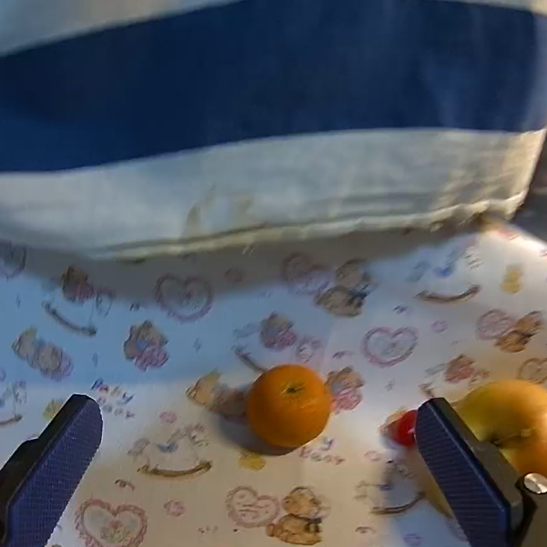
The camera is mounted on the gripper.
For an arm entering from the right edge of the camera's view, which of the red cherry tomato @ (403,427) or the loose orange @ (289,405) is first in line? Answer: The red cherry tomato
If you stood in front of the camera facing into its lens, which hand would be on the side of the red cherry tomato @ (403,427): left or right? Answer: Left
